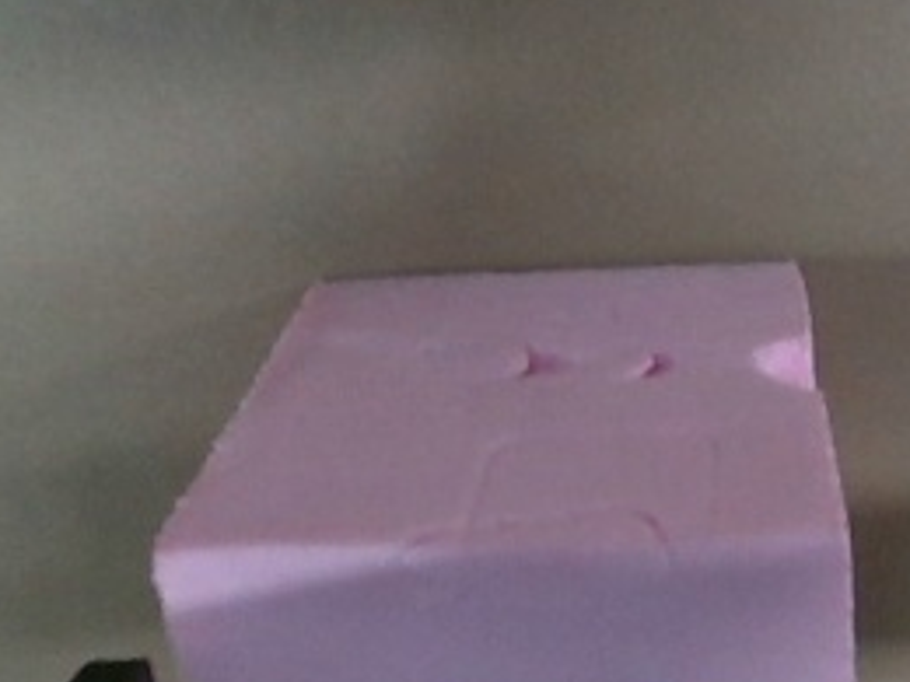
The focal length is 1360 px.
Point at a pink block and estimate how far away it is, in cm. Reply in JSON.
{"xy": [505, 561], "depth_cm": 11.3}
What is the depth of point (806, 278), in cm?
17.0
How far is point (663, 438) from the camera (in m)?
0.128
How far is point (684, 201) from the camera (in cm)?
16.7
